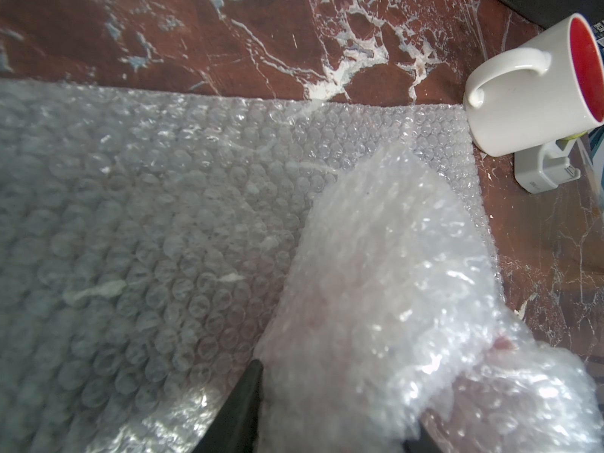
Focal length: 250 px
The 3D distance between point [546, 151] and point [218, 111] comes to 13 inches.
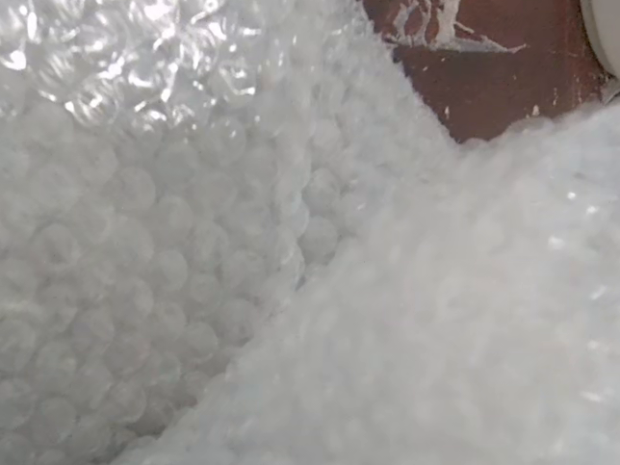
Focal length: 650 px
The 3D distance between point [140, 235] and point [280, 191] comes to 2 inches.
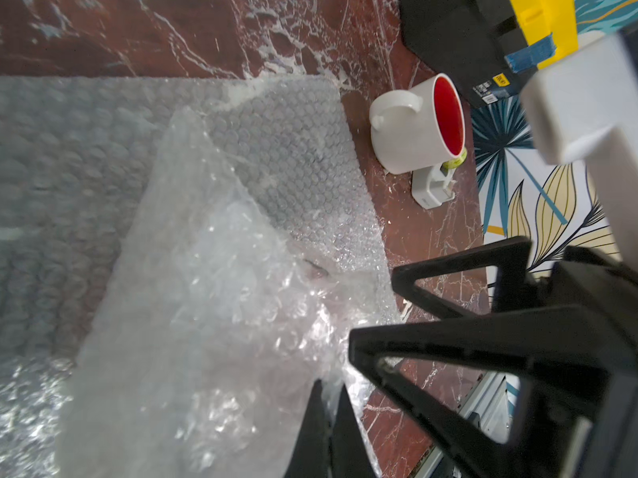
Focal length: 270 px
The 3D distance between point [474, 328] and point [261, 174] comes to 7 inches.
